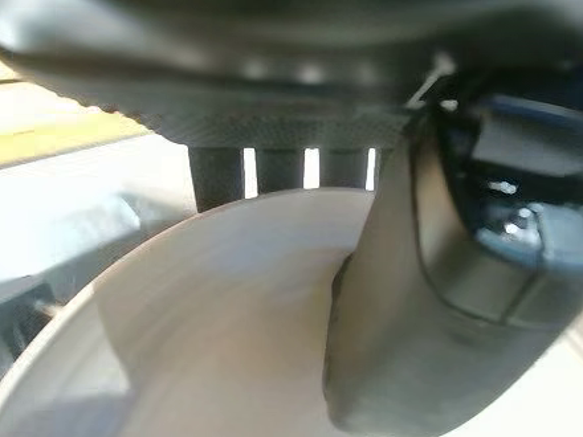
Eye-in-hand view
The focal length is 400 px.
what is distance of point (265,213) to the camera
[cm] Roughly is fine. Digits only.
10

At what distance from the camera does point (374,411) appear? [cm] Roughly is fine. Digits only.
8

What's the z-distance of point (380,360) from the camera? [cm] Roughly is fine. Digits only.
7

Camera distance of point (379,277)? [cm] Roughly is fine. Digits only.
7

Estimate how far from the lens point (375,97) is. [cm] Roughly is fine. Digits only.
6

